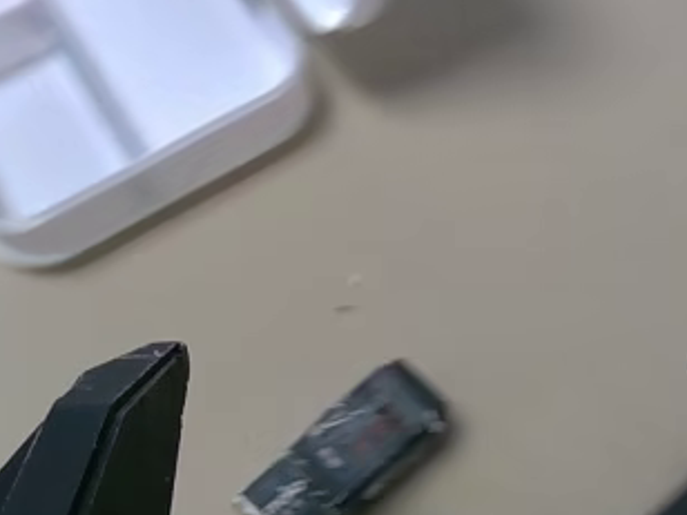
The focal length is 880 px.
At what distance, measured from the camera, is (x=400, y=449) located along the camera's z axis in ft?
0.55

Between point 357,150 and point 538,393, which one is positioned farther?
point 357,150

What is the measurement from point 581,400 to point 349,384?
49 millimetres

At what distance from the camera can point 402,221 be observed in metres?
0.20

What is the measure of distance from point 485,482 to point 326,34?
0.12 m

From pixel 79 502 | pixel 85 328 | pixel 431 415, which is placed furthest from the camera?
pixel 85 328

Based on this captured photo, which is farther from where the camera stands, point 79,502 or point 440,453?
point 440,453

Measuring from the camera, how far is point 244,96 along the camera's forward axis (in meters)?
0.22

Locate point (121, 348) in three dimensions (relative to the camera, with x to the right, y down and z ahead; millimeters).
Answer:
(-48, 20, 193)

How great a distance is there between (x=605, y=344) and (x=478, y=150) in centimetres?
5.7

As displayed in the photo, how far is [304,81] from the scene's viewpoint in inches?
8.54

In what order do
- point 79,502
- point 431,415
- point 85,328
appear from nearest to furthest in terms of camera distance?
point 79,502 < point 431,415 < point 85,328

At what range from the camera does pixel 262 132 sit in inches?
8.39

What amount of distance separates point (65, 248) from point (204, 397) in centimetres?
5.0

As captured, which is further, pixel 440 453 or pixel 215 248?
pixel 215 248

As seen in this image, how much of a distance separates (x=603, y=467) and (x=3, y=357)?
13.0 centimetres

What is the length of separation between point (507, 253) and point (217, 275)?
0.07m

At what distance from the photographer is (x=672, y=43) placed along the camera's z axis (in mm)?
226

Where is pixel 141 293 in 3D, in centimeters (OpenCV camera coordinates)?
(-4.5, 0.8, 20.0)

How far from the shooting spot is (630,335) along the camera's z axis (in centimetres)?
18.7

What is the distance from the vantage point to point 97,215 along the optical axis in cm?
20.3

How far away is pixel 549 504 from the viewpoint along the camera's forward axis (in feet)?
0.56

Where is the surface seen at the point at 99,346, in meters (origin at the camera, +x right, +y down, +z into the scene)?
(-0.054, 0.020, 0.194)
